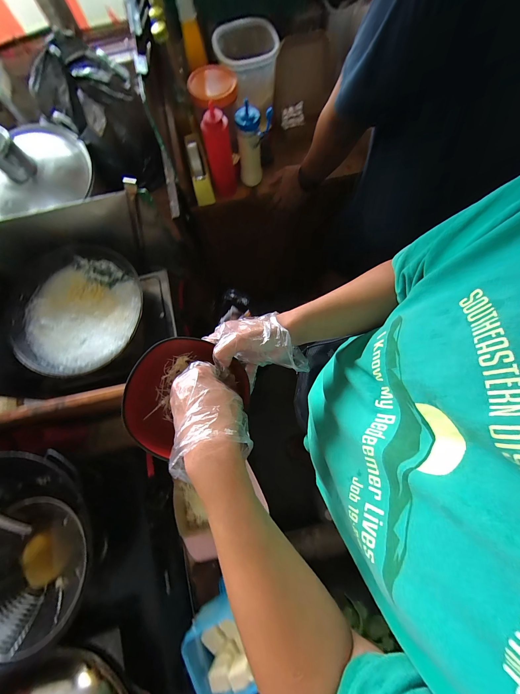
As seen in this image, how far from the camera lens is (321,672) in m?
0.20

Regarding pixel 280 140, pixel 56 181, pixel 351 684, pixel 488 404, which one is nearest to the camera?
pixel 488 404

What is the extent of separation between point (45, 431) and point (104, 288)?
38.6cm

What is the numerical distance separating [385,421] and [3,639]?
29.06 inches

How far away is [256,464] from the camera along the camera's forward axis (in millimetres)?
1347

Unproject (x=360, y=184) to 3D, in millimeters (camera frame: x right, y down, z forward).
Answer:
(282, -455, 706)

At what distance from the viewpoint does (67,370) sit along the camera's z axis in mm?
585

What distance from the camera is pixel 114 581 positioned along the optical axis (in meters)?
0.56

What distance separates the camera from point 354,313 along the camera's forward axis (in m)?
0.35

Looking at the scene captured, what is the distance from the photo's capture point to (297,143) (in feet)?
2.83

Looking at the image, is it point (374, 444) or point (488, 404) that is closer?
point (488, 404)

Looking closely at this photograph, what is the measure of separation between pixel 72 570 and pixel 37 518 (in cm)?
12.8

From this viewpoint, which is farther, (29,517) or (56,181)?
(56,181)

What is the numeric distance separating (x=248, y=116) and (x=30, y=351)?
0.79 m

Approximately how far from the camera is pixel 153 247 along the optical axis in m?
0.76

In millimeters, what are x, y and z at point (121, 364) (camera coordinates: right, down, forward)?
(-377, 46, 685)

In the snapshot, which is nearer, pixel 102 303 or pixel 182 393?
pixel 182 393

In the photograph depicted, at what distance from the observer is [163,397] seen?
37.9cm

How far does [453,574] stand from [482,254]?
23.8 centimetres

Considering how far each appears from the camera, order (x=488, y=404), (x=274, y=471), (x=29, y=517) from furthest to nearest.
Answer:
(x=274, y=471) > (x=29, y=517) > (x=488, y=404)

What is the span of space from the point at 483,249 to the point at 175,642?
35.14 inches

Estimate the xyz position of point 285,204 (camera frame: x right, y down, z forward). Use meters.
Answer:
(0.082, -0.459, 0.814)

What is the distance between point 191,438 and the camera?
245 mm
